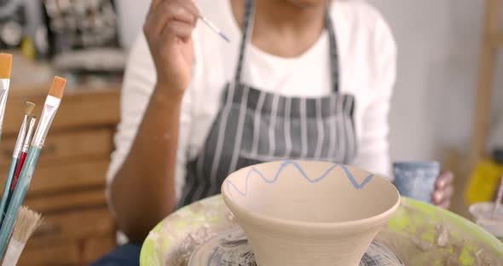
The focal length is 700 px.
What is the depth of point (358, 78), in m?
1.71
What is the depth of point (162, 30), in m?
1.07
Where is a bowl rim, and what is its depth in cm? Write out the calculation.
Position in the image: (309, 223)
Edges: (226, 205), (396, 210)
Apparent size = √((396 − 226)² + (210 − 205)²) = 170 px
Actual size ≈ 19.5 cm
Depth = focal length × actual size / apparent size = 700 × 19.5 / 170 = 80.3 cm
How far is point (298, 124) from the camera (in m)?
1.56
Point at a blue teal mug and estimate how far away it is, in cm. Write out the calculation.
Position in the image: (416, 179)
Edges: (394, 175), (436, 182)
Apparent size = √((436 − 394)² + (182 − 175)²) = 43 px
Actual size ≈ 7.0 cm
Depth = focal length × actual size / apparent size = 700 × 7.0 / 43 = 114.0 cm
